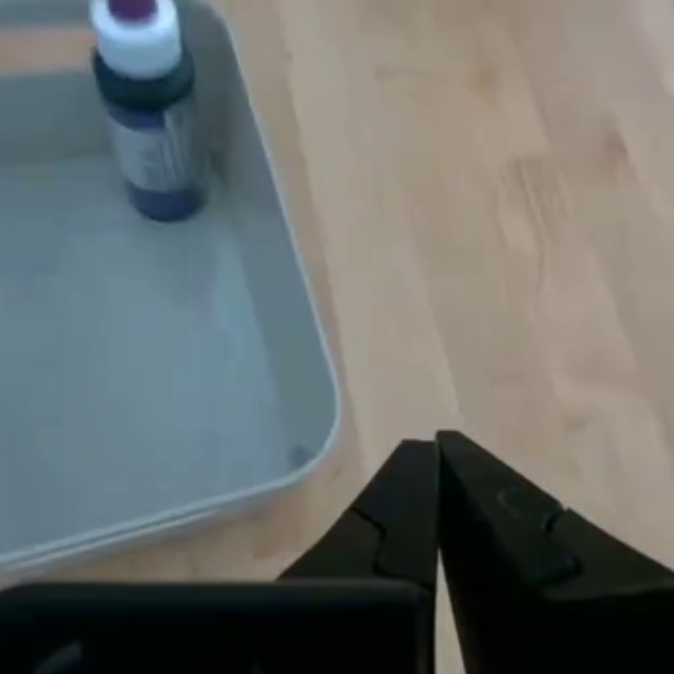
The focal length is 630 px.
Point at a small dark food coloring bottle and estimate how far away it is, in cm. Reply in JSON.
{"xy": [144, 64], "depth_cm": 20.7}
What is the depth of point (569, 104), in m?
0.36
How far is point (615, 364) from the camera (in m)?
0.30
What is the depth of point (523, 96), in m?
0.36
